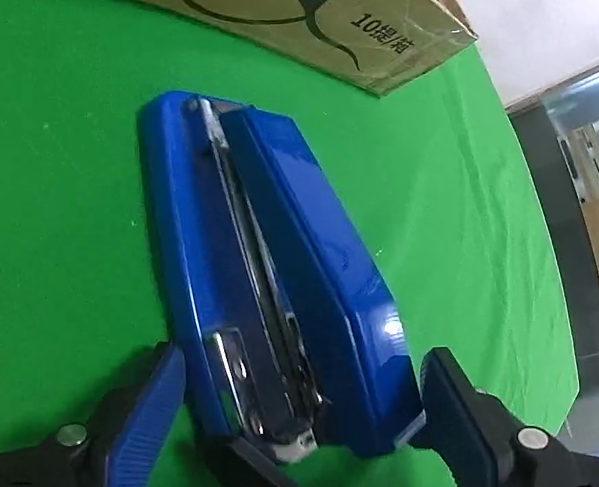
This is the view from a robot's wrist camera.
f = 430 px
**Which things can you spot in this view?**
I can see a stapler, a cardboard box, a green surface and the gripper's two fingers.

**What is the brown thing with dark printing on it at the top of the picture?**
It looks like a cardboard box.

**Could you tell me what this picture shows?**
A blue stapler lies on a green surface between the dark tips of a gripper, with part of a cardboard box behind it.

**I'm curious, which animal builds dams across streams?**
The beaver

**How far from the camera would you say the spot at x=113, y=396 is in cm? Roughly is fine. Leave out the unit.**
9

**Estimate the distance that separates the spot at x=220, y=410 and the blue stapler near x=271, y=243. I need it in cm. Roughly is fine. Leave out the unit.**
5

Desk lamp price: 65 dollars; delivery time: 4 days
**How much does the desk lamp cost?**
The desk lamp costs 65 dollars.

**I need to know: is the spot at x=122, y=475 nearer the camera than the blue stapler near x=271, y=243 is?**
Yes.

